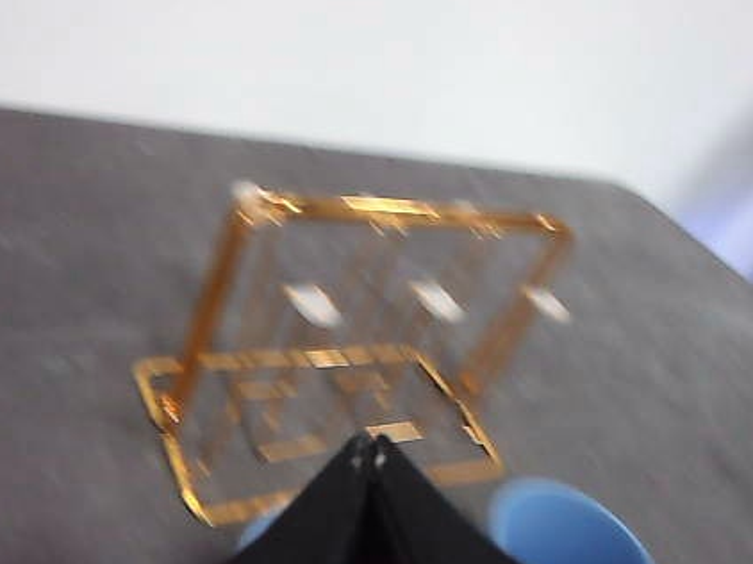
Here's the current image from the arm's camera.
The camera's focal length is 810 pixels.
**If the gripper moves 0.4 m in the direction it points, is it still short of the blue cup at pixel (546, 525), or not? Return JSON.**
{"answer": false}

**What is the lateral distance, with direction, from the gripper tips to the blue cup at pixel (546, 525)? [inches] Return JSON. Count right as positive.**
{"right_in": 3.6}

